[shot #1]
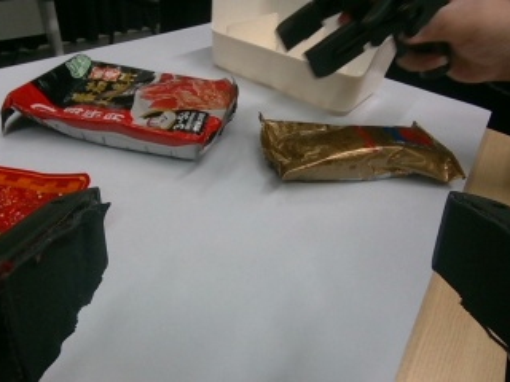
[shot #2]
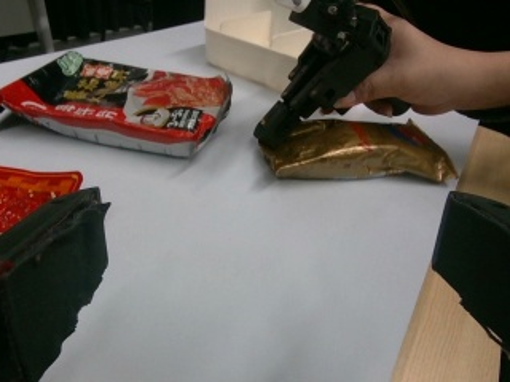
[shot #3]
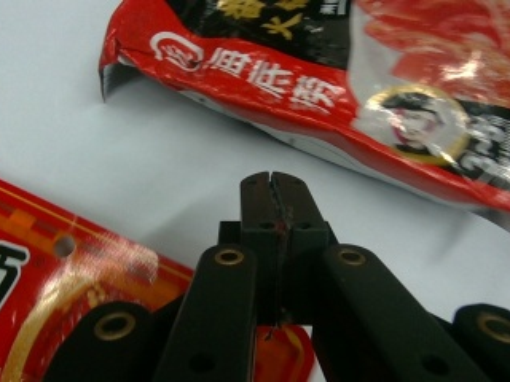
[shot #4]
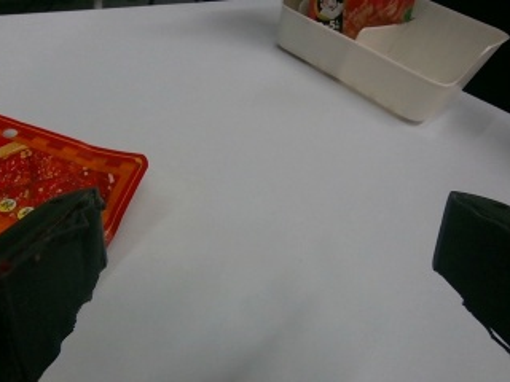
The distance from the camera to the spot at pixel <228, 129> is 11 in.
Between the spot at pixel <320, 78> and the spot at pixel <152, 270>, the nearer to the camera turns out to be the spot at pixel <152, 270>.
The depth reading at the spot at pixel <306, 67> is 17 in.
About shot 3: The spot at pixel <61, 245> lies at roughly 5 in from the camera.
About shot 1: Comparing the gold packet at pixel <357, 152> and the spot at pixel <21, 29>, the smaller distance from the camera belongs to the gold packet at pixel <357, 152>.
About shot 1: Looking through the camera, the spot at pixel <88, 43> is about 87 in away.
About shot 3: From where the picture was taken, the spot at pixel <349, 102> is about 6 in away.
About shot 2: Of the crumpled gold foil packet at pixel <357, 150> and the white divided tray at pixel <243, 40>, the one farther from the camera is the white divided tray.
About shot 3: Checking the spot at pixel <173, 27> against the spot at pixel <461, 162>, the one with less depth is the spot at pixel <461, 162>.
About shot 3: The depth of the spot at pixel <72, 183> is 6 in.
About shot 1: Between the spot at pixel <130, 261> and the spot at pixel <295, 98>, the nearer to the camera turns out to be the spot at pixel <130, 261>.
